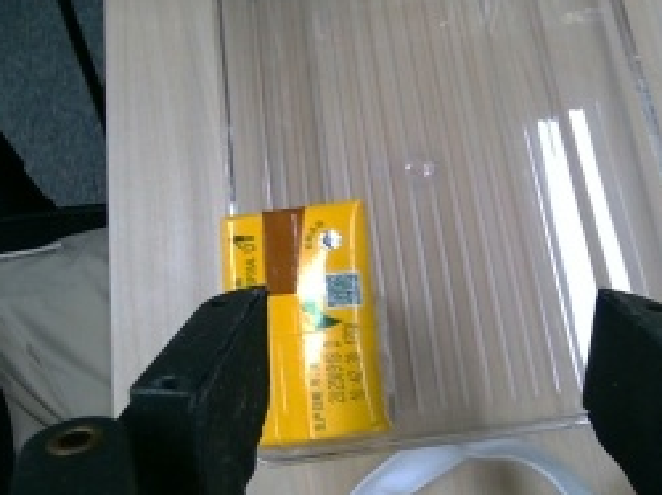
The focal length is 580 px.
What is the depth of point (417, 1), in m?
0.311
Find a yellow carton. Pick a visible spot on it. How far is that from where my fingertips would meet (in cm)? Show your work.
Where the fingertips would meet: pixel (417, 327), depth ≈ 11.2 cm
Yellow carton: pixel (297, 250), depth ≈ 15.5 cm
Forward = object depth - fingertip depth = 15.5 - 11.2 = 4.3 cm
Right of the fingertips ≈ -2.9 cm
Down from the fingertips ≈ -1.8 cm
Total distance = sqrt(forward^2 + right^2 + down^2) = sqrt(4.3^2 + (-2.9)^2 + (-1.8)^2) = 5.5 cm
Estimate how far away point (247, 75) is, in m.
0.300
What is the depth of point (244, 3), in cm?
31.1
